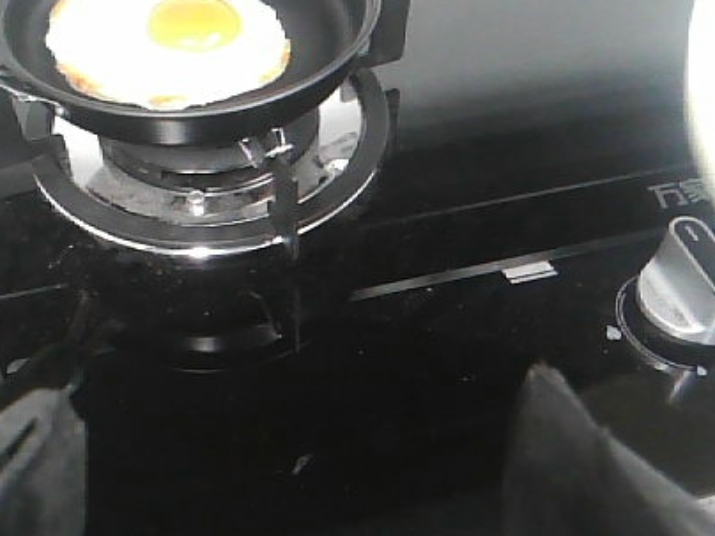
What's the 3D distance point x=268, y=53 to point x=11, y=519? Reply in plain English.

Best guess: 30.0cm.

Checking: how far is point x=659, y=257 from my camera right now? Reply in plain English.

Somewhere near 35.7cm.

Can you tell how far point x=581, y=462 is from the camera? Reply in plain English.

9.4cm, roughly.

